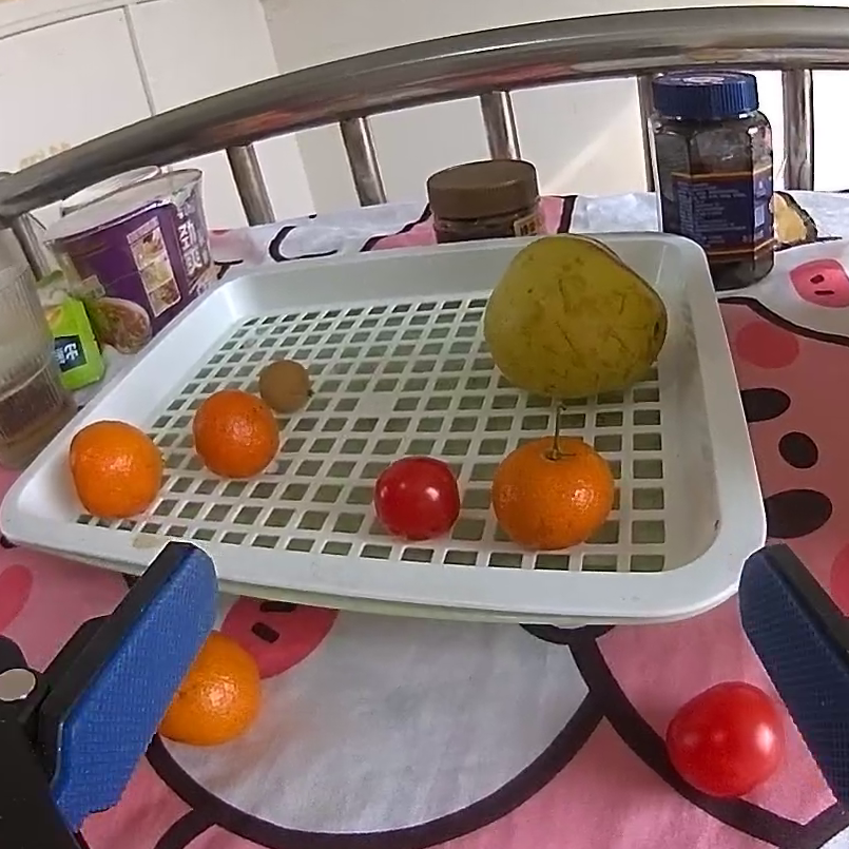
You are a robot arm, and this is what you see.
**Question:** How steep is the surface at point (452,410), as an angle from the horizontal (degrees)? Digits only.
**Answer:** 2

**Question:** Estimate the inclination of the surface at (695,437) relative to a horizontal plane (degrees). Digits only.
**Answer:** 65

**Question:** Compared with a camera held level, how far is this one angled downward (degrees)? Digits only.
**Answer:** 36

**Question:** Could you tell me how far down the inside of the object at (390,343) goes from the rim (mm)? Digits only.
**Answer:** 29

